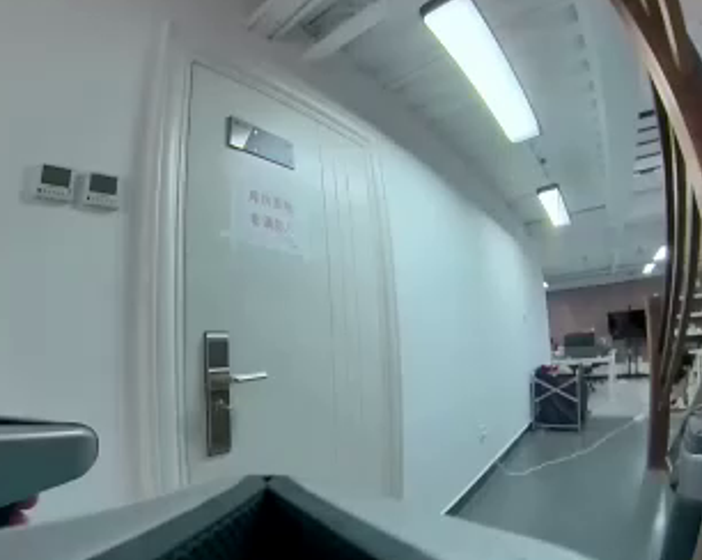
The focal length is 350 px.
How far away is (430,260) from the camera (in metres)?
1.847

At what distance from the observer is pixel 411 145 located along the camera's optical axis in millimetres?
1940

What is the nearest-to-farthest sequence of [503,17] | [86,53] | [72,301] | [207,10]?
[72,301]
[86,53]
[207,10]
[503,17]

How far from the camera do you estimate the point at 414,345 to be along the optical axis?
5.246 ft

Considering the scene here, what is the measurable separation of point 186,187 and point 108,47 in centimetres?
44.7

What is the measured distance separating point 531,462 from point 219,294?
2718 mm

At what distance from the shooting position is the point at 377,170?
1.553m

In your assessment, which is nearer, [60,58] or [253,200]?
[60,58]

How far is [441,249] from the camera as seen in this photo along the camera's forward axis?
1.996m

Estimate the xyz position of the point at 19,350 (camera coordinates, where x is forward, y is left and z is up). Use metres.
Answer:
(0.462, 0.618, -0.129)

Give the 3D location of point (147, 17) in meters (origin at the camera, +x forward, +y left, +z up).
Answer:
(0.779, 0.551, 0.798)

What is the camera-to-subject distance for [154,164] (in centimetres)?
74.4

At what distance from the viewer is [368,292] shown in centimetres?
136.9

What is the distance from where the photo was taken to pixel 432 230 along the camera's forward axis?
1934mm

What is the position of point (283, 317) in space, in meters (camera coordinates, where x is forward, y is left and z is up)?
(1.022, 0.200, -0.113)

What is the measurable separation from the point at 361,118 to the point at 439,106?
0.770 metres

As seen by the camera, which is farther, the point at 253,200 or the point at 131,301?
the point at 253,200

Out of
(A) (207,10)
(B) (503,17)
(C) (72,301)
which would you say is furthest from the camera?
(B) (503,17)

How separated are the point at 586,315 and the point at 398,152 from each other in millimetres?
3725

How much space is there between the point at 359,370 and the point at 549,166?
8.471 feet

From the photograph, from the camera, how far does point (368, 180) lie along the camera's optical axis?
1.497 metres

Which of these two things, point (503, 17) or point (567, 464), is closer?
point (503, 17)

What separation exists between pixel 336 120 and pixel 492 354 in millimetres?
1921
